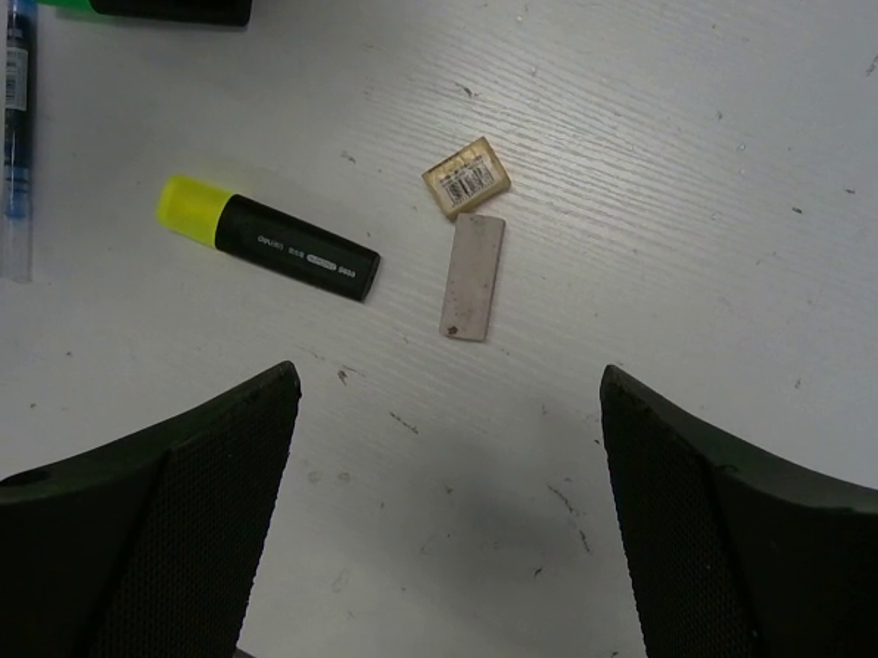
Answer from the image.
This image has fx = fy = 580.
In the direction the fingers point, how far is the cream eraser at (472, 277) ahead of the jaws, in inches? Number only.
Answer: 3.5
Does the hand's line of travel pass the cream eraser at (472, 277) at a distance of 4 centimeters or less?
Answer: no
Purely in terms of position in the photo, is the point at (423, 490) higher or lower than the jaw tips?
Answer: lower
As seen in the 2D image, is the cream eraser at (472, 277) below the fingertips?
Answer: no
